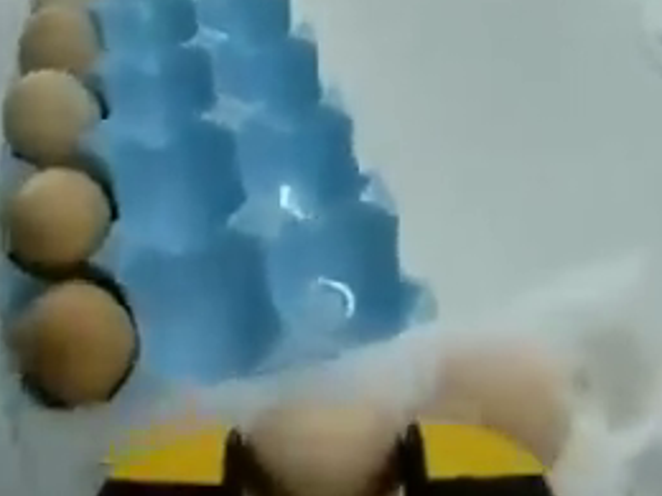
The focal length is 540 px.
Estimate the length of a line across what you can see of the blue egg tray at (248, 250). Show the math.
Real size ≈ 9.5 cm
Opposite edges: (116, 206), (347, 117)
Size in pixels = √((347 − 116)² + (206 − 117)²) = 248 px
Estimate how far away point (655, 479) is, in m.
0.131
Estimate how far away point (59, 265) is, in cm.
15.7
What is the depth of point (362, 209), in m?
0.189
